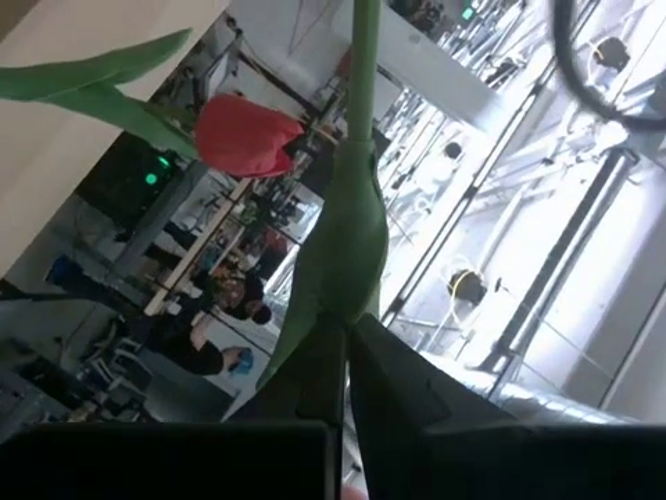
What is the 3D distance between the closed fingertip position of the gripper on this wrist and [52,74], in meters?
0.17

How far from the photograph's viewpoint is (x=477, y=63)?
4592 mm

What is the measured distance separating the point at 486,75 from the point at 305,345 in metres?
5.03

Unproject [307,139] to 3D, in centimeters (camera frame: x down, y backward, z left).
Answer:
(-78.6, -322.0, 18.8)

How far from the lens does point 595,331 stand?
2.80m

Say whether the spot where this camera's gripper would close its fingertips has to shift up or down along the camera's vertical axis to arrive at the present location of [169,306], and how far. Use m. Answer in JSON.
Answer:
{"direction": "down", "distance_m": 0.358}

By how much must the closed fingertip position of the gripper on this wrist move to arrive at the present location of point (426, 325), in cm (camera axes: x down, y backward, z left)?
(58.9, -357.5, -74.2)

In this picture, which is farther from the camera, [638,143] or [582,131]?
[582,131]

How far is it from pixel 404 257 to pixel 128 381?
264.1 cm

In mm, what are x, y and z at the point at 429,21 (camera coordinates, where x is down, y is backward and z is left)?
(-2271, -4555, -951)

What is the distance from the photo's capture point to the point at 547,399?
8.550 feet

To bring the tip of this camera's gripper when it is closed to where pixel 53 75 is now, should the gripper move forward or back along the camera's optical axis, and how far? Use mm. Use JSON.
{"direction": "forward", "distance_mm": 74}

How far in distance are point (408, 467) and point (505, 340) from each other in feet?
11.05

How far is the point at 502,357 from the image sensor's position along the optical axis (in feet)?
10.17

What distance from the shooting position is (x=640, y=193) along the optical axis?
122.12 inches

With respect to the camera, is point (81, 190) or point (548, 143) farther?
point (548, 143)

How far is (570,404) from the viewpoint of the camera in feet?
8.23

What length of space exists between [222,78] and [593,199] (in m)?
2.81

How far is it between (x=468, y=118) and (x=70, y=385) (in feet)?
13.65

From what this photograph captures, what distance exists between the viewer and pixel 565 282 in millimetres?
3105

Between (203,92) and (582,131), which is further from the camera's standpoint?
(582,131)

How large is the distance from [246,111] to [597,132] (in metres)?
4.04

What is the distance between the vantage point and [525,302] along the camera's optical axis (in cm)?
320.4

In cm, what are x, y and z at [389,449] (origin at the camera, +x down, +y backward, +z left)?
(3.2, -7.2, -0.9)

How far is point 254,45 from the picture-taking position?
377.0 centimetres

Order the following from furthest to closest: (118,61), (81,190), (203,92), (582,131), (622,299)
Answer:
(582,131)
(203,92)
(622,299)
(81,190)
(118,61)

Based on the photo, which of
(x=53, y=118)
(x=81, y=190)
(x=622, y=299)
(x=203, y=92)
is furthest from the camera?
(x=203, y=92)
